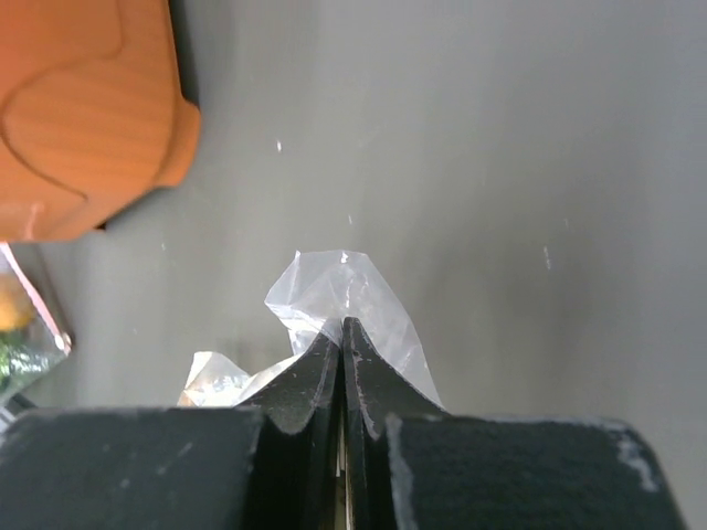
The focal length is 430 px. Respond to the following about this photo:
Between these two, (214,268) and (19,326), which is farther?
(19,326)

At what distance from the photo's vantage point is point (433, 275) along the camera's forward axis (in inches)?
8.74

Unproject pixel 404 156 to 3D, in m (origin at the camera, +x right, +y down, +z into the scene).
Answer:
(0.027, -0.060, 0.231)

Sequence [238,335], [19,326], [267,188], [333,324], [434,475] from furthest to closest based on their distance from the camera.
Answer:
[19,326] > [238,335] > [267,188] > [333,324] > [434,475]

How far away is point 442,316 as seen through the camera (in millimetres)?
220

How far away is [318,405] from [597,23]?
0.629 feet

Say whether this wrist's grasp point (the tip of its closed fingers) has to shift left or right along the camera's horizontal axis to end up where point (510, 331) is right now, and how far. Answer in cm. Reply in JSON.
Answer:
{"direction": "right", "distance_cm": 7.6}

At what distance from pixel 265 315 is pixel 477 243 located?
6.11 inches

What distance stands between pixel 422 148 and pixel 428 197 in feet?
0.084

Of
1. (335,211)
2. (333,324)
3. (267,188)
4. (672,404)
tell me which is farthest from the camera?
(267,188)

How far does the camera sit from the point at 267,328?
0.295 m

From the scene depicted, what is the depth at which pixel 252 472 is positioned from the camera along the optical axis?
3.1 centimetres

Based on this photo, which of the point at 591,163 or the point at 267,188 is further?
the point at 267,188

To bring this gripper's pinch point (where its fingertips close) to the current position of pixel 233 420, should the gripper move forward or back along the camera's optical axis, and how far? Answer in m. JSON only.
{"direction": "back", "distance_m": 0.116}

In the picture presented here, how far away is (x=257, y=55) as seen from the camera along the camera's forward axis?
0.976ft

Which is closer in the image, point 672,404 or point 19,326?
point 672,404

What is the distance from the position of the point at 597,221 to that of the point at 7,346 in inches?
24.03

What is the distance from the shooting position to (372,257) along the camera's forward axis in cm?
24.4

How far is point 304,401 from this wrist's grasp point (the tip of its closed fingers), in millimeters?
70

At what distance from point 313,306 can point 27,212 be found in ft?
0.896

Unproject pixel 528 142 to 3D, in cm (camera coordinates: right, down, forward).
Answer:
(7.9, -5.6, 19.3)

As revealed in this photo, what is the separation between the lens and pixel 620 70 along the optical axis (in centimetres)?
17.2

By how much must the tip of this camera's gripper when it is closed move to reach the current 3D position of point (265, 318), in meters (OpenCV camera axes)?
(-0.056, 0.014, 0.148)

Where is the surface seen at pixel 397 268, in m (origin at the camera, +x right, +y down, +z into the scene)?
(0.024, 0.000, 0.235)

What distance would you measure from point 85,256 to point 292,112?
0.322m

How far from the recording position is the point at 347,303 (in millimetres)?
166

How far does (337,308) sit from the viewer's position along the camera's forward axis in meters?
0.162
